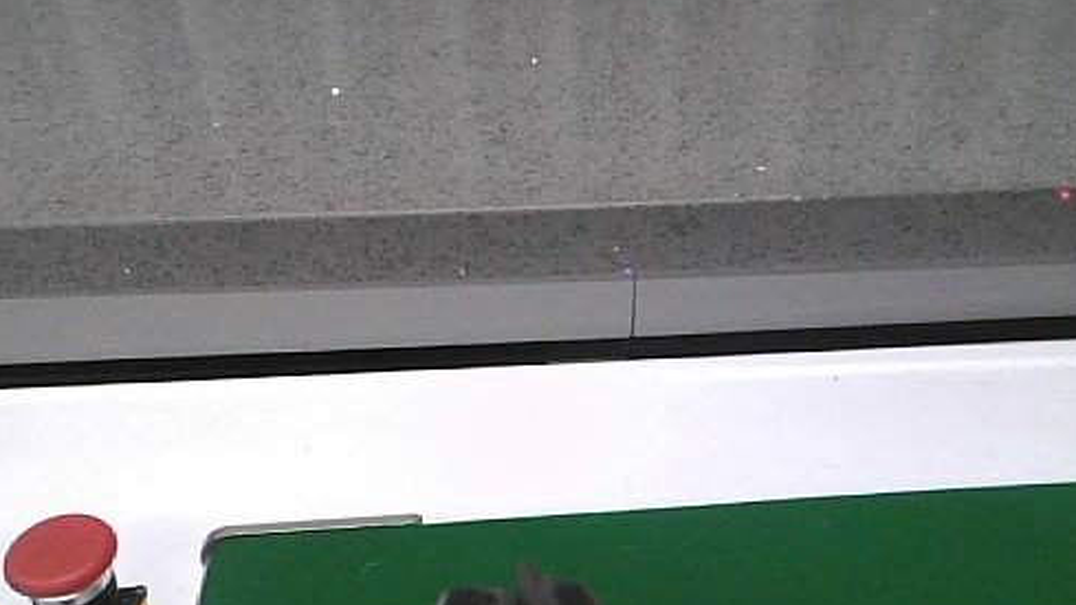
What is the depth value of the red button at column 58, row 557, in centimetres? 37.9 cm
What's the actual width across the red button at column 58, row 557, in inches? 1.4 in
